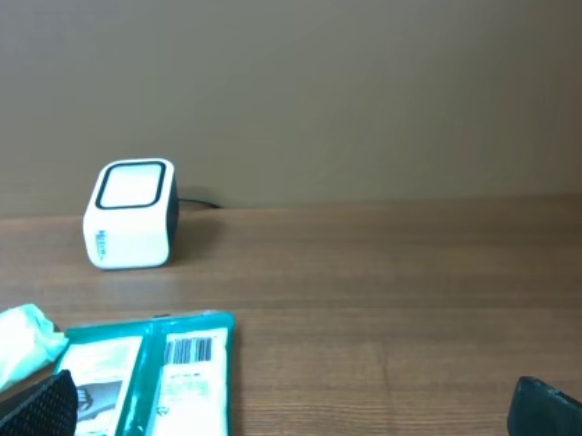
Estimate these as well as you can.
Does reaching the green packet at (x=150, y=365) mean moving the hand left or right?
Left
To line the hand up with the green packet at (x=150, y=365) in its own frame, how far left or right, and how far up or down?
Left: 4.2 inches, down: 6.1 inches
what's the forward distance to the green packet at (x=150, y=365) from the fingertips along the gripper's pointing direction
7.4 inches
